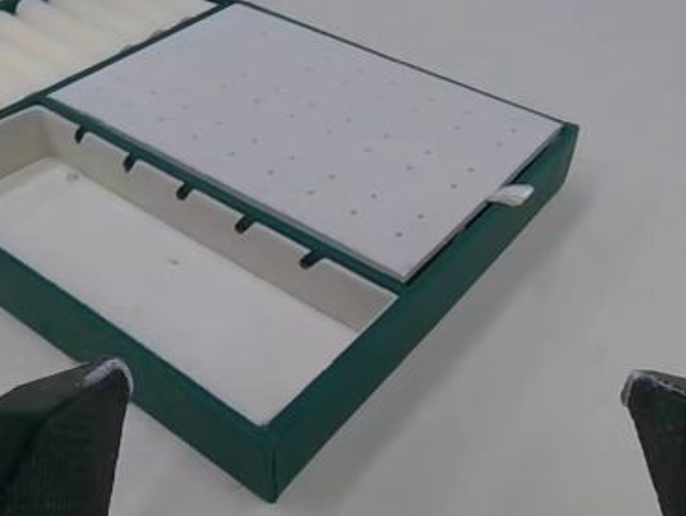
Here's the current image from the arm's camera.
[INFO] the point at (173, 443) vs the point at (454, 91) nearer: The point at (173, 443).
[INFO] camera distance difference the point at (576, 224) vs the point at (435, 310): 0.04 m.
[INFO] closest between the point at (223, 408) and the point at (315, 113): The point at (223, 408).
